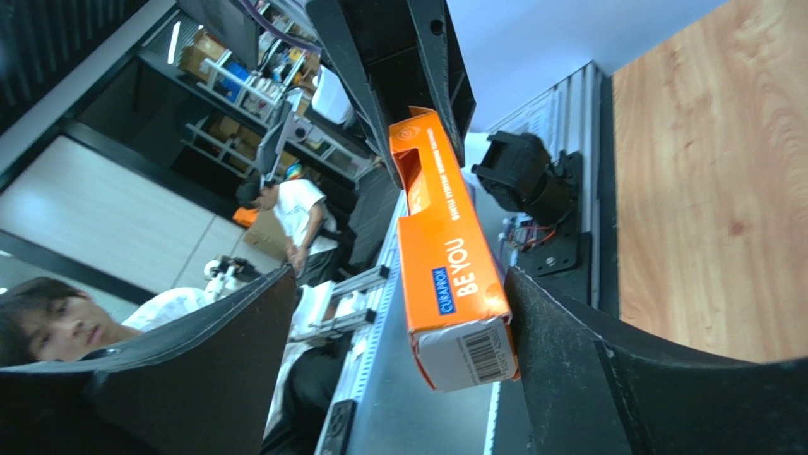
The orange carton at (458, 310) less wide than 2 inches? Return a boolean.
True
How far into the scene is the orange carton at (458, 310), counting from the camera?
5.0 inches.
